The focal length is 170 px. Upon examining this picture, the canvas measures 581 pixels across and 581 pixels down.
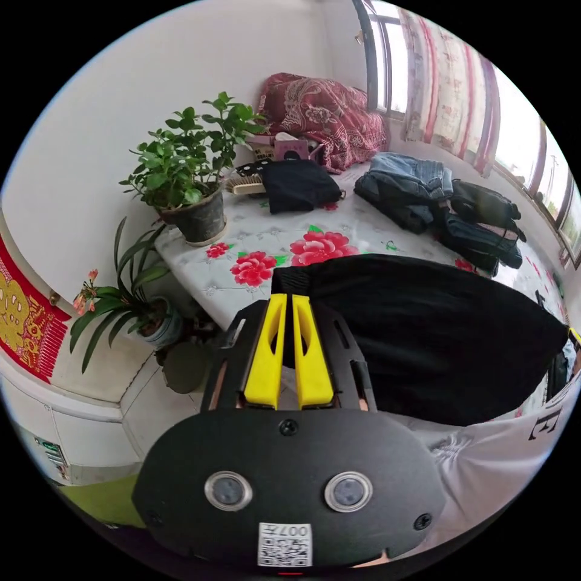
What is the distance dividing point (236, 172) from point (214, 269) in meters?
0.688

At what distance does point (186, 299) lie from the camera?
0.994 m

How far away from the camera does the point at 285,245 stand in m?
0.523

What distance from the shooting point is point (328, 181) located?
0.591 metres

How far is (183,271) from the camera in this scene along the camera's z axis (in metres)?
0.505

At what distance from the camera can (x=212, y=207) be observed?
460 mm

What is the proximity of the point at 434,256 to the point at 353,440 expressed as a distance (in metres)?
0.668

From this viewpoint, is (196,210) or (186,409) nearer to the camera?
(196,210)

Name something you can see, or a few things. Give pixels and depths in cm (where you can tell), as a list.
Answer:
- flowered bed [338, 226]: 55.6 cm
- black pants [436, 338]
- potted plant [187, 176]: 36.9 cm

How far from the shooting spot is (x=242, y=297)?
428 millimetres

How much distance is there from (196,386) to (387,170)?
130.7 cm

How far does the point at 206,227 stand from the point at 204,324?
0.814m

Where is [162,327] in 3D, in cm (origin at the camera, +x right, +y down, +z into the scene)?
(-69.0, 17.2, 74.0)

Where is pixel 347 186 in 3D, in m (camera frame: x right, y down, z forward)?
(0.282, -0.546, 0.733)

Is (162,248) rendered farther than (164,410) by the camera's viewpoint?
No

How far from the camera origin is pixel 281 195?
1.895ft

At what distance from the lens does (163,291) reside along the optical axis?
0.876 metres

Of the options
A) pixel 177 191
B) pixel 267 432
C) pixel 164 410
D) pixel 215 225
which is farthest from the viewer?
pixel 164 410
